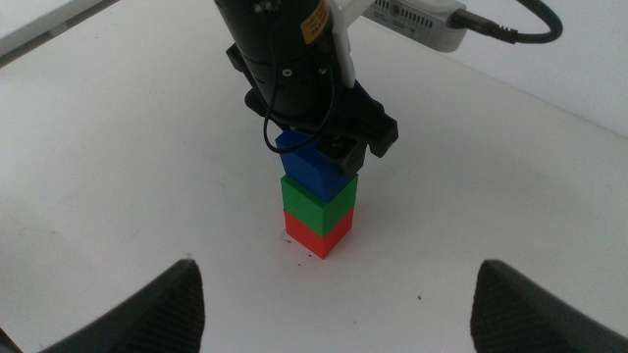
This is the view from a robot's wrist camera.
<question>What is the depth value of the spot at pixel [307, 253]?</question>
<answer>46.2 cm.</answer>
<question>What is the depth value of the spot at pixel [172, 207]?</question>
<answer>49.1 cm.</answer>
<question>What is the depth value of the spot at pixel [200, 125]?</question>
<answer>56.8 cm.</answer>
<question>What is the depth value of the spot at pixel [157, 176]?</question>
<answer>51.7 cm.</answer>
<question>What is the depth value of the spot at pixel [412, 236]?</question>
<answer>47.9 cm.</answer>
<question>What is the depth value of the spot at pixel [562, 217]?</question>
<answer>50.3 cm.</answer>
